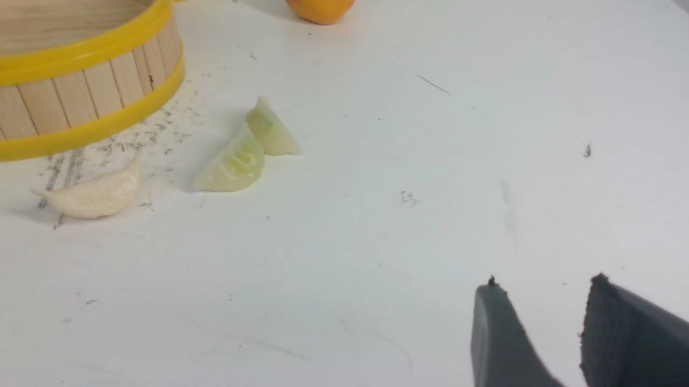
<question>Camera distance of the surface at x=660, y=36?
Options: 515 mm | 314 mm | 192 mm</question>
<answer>515 mm</answer>
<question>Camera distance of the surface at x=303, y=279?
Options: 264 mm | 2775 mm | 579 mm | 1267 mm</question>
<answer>264 mm</answer>
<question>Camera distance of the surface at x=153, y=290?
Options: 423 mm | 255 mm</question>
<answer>255 mm</answer>
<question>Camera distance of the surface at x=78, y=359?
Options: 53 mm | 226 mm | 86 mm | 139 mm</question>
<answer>226 mm</answer>
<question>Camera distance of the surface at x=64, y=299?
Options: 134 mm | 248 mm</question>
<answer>248 mm</answer>
